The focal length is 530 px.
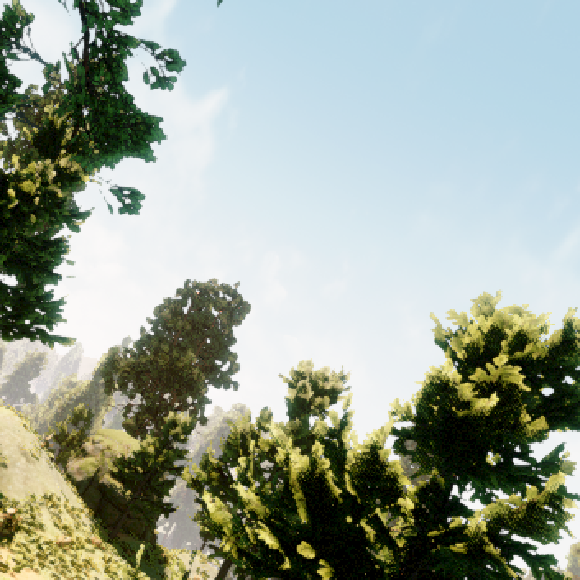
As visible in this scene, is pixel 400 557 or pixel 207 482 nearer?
pixel 400 557

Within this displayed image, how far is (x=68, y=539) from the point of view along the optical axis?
14592mm

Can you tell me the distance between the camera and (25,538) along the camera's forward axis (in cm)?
1361

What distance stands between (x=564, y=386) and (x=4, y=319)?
1545 cm

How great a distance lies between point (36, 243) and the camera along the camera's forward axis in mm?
16399

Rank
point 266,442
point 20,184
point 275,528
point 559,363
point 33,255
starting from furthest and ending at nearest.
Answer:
point 266,442 > point 33,255 > point 20,184 > point 559,363 > point 275,528

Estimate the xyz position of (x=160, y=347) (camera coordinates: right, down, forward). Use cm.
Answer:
(-1110, 496, 4288)

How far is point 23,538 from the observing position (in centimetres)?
1356

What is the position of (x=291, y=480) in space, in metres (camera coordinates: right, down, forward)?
(0.00, 1.13, 3.04)

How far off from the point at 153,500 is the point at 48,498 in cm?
894

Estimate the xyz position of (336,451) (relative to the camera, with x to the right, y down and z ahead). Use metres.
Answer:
(0.28, 1.06, 3.44)

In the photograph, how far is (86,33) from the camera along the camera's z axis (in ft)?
37.8

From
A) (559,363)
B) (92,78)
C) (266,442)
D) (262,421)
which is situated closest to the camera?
(559,363)

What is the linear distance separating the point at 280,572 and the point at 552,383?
224 centimetres

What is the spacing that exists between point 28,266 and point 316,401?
1181 centimetres

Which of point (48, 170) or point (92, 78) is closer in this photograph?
point (92, 78)

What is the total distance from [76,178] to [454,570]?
15.4 m

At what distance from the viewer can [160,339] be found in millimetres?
43345

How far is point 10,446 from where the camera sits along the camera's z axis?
54.2 feet

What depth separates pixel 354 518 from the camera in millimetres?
3209

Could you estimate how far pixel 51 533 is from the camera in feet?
48.2

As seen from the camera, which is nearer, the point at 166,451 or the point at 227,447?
the point at 227,447

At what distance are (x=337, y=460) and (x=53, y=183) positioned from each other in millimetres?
15727
